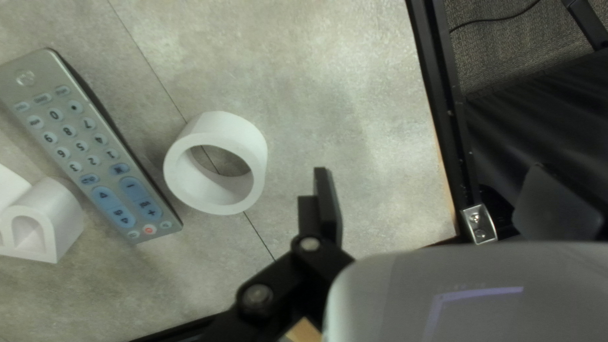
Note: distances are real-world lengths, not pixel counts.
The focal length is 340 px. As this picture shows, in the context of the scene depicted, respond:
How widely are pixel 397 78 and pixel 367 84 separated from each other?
21 millimetres

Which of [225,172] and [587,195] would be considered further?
[225,172]

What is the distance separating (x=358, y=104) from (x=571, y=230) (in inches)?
5.96

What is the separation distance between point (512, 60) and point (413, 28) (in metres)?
1.074

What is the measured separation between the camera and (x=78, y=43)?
21.8 cm

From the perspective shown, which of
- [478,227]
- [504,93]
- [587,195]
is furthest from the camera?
[504,93]

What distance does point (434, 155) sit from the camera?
0.877 ft

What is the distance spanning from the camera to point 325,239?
11.2 centimetres

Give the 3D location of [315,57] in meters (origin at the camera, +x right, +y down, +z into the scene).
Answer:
(0.009, -0.079, 0.227)

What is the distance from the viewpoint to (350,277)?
0.266 ft

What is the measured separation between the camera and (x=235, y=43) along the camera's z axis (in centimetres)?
22.1

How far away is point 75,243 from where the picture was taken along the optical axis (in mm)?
300

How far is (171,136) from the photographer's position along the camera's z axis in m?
0.252

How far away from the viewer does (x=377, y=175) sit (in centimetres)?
27.5

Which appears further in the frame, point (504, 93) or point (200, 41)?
point (504, 93)

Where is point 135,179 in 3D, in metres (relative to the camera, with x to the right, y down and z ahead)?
(-0.119, 0.002, 0.243)

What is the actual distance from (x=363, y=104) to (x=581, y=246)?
0.175m
